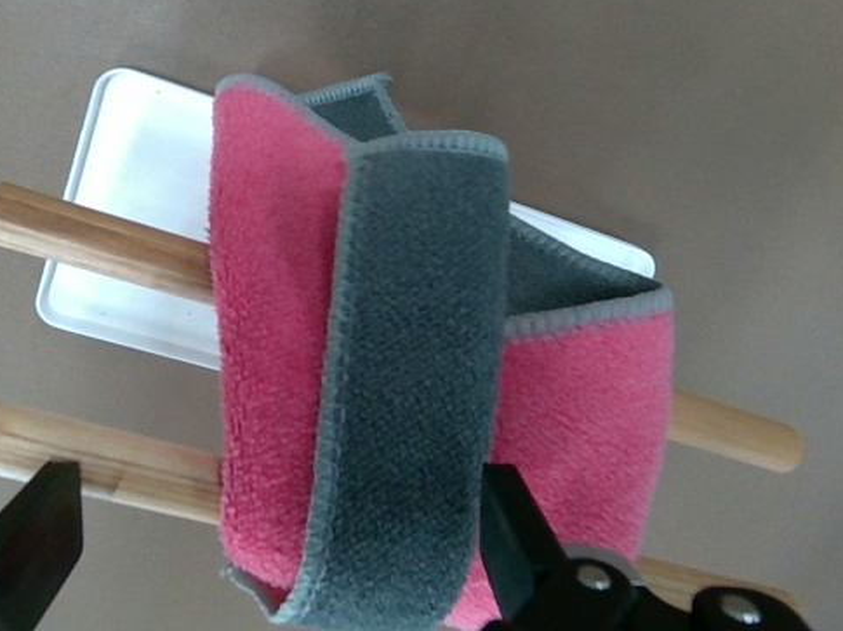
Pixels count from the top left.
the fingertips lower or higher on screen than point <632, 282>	Lower.
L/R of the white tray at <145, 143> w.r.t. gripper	Left.
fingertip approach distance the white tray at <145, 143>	9.5 centimeters.
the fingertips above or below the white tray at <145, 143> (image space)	Below.
